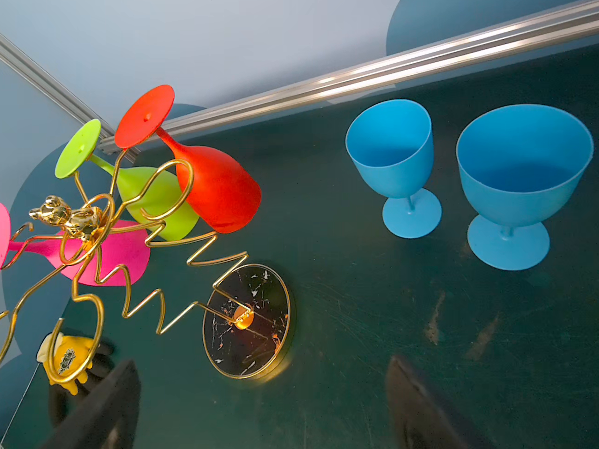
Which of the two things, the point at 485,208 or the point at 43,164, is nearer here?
the point at 485,208

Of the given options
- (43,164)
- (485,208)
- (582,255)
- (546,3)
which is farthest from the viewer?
(43,164)

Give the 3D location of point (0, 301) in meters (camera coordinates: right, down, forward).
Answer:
(-0.682, 0.165, 0.636)

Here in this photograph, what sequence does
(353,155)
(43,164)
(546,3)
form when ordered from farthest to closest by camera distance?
(43,164), (546,3), (353,155)

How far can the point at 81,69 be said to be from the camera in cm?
63.5

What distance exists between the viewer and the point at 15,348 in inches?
26.35

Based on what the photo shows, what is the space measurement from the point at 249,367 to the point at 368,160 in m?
0.30

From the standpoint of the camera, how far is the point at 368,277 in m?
0.45

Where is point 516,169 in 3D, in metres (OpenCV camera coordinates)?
(0.205, -0.052, 0.331)

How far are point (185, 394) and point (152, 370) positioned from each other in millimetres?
89

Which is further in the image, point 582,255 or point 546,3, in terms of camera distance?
point 546,3

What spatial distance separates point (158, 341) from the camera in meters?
0.55

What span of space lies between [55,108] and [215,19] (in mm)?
544

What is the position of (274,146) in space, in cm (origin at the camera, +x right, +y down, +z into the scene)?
(-5.5, -15.5, 63.7)

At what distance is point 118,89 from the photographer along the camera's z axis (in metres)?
0.68

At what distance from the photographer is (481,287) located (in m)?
0.40

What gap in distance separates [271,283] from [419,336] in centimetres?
20.4

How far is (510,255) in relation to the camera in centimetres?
39.4

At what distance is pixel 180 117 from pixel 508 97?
24.64 inches

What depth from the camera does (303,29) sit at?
0.50 metres

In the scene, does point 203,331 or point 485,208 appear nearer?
point 485,208

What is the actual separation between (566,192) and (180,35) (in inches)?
23.10

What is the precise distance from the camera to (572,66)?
46.1cm
